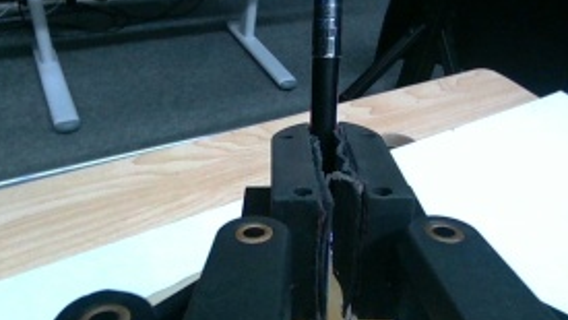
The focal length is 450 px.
(1) What distance is the pen seen at (325, 34) from the camera at, in metres? No need to be exact.
Solution: Close to 0.1 meters.
(2) What distance is the point at (145, 147) from the camera at, in metres? No need to be exact.
Solution: Estimated at 1.3 meters.
(3) Tell me how far into the scene the point at (207, 54) sits, measured from the camera. (in metres) No need to be exact.
Solution: It's about 1.7 meters away.
(4) the point at (352, 56) further from lens than the point at (67, 112)
(Y/N)
Solution: Y
